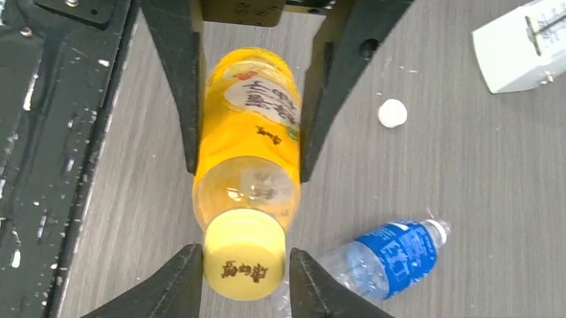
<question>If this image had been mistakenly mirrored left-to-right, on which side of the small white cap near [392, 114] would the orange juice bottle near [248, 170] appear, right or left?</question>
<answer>right</answer>
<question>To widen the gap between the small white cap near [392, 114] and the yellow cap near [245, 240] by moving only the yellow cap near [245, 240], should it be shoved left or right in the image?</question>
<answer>left</answer>
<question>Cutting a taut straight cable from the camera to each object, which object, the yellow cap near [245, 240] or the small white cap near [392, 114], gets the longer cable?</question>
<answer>the small white cap</answer>
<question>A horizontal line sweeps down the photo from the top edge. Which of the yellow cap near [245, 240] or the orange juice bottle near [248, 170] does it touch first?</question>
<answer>the orange juice bottle</answer>
